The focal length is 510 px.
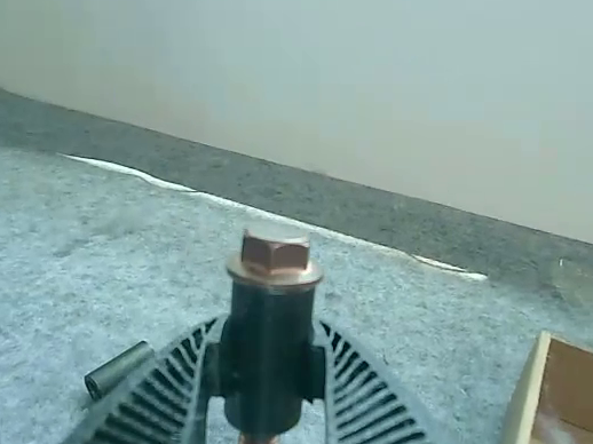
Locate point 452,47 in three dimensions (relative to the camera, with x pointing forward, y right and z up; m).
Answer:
(0.419, 0.126, 0.140)

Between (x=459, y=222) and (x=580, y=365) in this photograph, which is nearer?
(x=580, y=365)

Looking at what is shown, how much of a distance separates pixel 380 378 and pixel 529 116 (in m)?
0.377

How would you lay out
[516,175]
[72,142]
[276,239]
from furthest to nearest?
[72,142]
[516,175]
[276,239]

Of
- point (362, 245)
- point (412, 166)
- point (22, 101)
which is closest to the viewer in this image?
point (362, 245)

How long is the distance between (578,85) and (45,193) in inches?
17.11

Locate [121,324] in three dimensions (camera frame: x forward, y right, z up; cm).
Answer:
(30.7, -10.4, -6.1)

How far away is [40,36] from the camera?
59.1 cm

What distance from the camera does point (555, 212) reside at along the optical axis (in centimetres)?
44.0

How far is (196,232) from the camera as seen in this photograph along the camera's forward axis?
1.317 ft

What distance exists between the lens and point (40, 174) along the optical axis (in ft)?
1.527

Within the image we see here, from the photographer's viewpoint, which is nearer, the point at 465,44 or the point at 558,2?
the point at 558,2

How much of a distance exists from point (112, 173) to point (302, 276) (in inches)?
16.01

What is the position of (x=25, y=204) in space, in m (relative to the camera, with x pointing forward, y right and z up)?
(0.419, -0.219, 0.014)

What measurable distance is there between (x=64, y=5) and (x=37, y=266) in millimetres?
342

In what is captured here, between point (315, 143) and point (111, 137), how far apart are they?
0.218m

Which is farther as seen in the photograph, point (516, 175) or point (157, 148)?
point (157, 148)

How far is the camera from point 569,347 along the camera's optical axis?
0.817 feet

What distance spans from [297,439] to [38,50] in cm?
55.2

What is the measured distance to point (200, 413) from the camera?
0.310ft

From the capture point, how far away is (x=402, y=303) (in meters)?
0.345

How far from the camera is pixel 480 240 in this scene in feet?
1.393

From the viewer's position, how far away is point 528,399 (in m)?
0.215
